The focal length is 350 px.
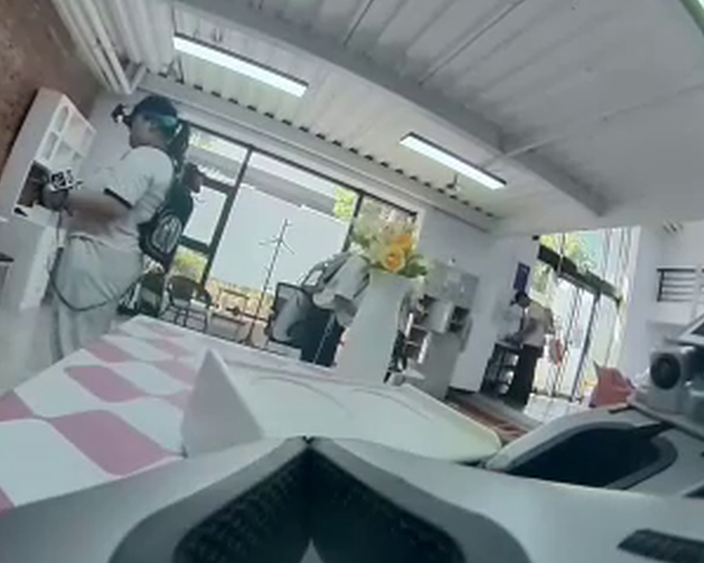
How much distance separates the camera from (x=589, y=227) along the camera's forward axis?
419.6cm

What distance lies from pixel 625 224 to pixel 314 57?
403.2cm

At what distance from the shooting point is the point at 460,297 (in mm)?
5133

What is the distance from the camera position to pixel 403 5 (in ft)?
6.758

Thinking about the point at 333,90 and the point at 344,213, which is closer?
the point at 333,90

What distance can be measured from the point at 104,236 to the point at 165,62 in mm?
3630

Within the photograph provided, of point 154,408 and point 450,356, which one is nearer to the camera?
point 154,408

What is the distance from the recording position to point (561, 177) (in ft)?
11.802

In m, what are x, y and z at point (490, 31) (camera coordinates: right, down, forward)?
(1.003, -1.713, 2.075)

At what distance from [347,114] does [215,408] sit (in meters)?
4.095

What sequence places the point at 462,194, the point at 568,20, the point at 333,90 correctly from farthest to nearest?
the point at 462,194 → the point at 333,90 → the point at 568,20

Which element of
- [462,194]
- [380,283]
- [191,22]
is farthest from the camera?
[462,194]

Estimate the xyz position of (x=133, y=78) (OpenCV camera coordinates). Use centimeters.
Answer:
(-280.4, -260.1, 365.8)

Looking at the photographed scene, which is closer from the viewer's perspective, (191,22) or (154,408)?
(154,408)

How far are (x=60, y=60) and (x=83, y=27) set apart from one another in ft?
1.809

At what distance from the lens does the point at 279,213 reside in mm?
4513

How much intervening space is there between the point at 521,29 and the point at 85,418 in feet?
9.349

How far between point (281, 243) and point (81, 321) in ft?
11.295

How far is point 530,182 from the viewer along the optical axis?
4.019 metres

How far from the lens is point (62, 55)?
8.195ft

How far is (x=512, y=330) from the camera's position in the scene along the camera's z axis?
532.2 centimetres

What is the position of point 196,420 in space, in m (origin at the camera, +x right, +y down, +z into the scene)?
(-0.129, 0.120, 0.275)

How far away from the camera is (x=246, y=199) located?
4.366 metres
